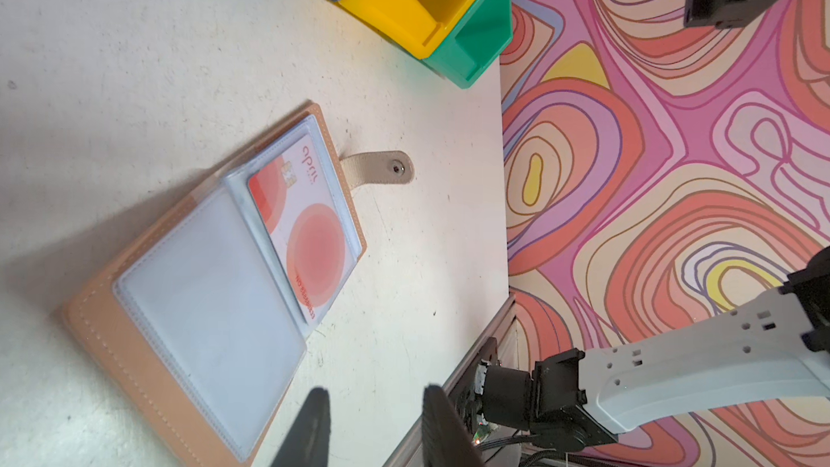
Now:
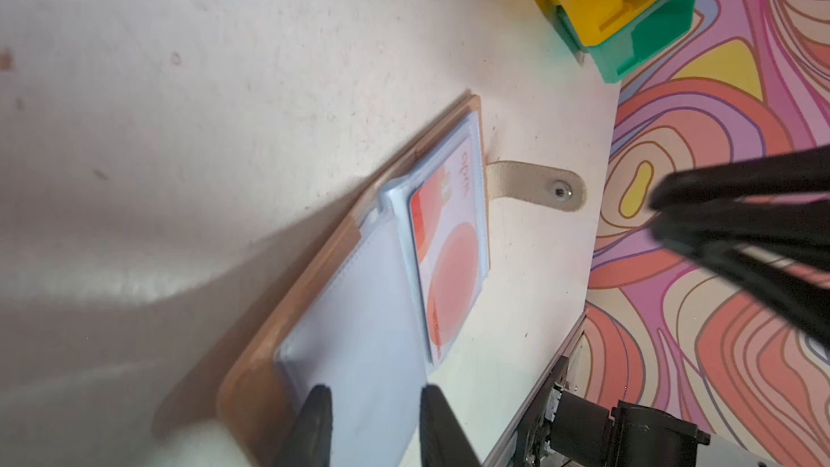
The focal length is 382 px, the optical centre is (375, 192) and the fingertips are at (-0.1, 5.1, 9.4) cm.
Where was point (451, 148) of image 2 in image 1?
[288, 142]
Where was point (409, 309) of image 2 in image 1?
[265, 271]
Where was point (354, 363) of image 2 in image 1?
[207, 307]
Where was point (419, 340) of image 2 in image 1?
[284, 300]
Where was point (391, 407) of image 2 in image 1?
[256, 346]
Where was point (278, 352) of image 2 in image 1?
[117, 284]
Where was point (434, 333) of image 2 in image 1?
[301, 295]
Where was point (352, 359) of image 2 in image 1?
[203, 303]
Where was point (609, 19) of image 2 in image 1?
[428, 36]
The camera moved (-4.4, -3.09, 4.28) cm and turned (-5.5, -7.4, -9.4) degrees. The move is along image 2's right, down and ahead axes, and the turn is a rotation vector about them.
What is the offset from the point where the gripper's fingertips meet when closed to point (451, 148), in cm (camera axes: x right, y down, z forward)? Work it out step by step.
Same point in image 1: (288, 142)
Lens distortion: small
Corrected for the turn = (288, 142) rotated by (5.5, 7.4, 9.4) degrees = (350, 96)
Shift in x = 350 - 451 = -101 px
Pixels from centre = 350 - 375 = -25 px
Depth = (focal length · move right - pixels from centre · move ahead) / shift = (382 · (-4.4) - (-25) · 4.28) / (-101) = (-1680.8 - (-107)) / (-101) = -1573.8 / (-101) = 15.6 cm
Right of the camera = (x - centre x) · depth / focal length = (451 - 375) · 15.6 / 382 = 3.1 cm
Down from the camera = (y - centre y) · depth / focal length = (148 - 192) · 15.6 / 382 = -1.8 cm
Offset = (right, down, depth) - fingertips = (3.1, -1.8, 15.6) - (-0.1, 5.1, 9.4) = (3.2, -6.9, 6.2) cm
If I closed now, would that point be between the fingertips? no
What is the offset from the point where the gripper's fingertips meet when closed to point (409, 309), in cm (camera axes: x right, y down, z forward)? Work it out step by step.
Same point in image 1: (265, 271)
Lens distortion: small
Corrected for the turn = (265, 271) rotated by (5.5, 7.4, 9.4) degrees = (310, 218)
Shift in x = 310 - 409 = -99 px
Pixels from centre = 310 - 375 = -65 px
Depth = (focal length · move right - pixels from centre · move ahead) / shift = (382 · (-4.4) - (-65) · 4.28) / (-99) = (-1680.8 - (-278.2)) / (-99) = -1402.6 / (-99) = 14.2 cm
Right of the camera ≈ 1.3 cm
Down from the camera ≈ 4.0 cm
Offset = (right, down, depth) - fingertips = (1.3, 4.0, 14.2) - (-0.1, 5.1, 9.4) = (1.4, -1.1, 4.8) cm
If I closed now, would that point be between the fingertips? no
